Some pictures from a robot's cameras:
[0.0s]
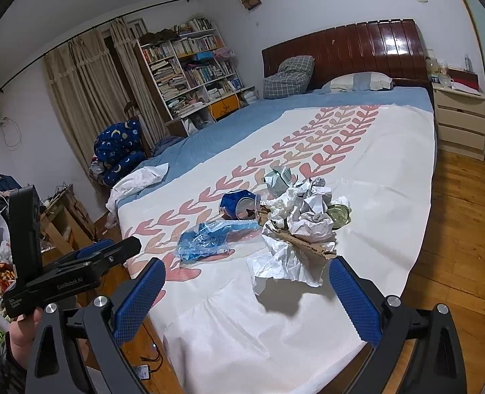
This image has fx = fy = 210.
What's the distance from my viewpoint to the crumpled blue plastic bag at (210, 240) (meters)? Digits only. 0.350
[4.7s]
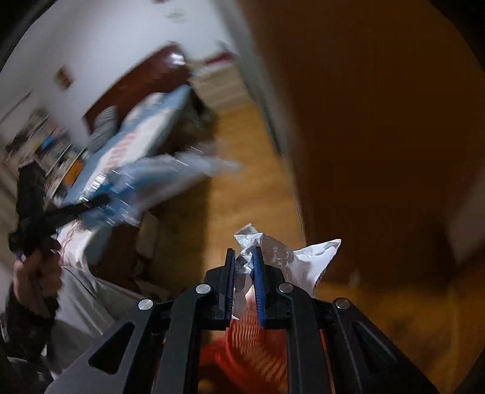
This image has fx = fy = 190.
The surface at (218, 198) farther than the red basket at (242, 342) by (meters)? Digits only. 0.612
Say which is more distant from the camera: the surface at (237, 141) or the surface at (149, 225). surface at (237, 141)
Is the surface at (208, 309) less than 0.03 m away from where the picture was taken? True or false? False
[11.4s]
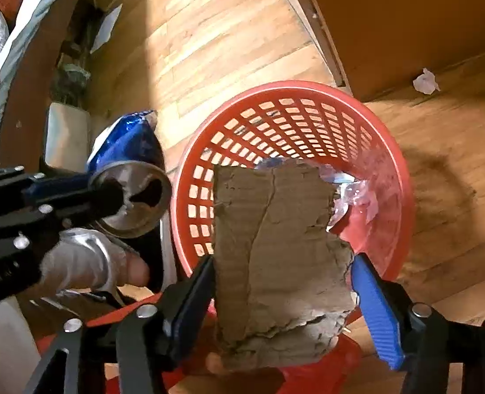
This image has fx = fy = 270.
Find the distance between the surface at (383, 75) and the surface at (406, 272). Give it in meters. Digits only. 0.335
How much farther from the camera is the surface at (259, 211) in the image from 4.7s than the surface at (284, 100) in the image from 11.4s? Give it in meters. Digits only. 0.611
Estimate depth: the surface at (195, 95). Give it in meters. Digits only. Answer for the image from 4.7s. 1.605
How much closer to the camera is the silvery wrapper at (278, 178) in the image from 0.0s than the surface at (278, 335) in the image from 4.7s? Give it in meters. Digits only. 0.147
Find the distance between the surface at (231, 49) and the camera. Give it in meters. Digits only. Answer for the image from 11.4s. 0.605
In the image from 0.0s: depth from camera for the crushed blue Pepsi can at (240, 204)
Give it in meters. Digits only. 0.407
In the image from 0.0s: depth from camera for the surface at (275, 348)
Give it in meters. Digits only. 0.173
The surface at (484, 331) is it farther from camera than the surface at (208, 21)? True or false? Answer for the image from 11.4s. False
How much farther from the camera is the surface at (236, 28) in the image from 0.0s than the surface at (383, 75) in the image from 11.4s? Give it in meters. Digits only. 1.610
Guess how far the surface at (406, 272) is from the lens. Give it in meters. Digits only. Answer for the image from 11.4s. 0.376
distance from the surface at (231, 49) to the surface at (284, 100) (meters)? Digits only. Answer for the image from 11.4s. 0.417
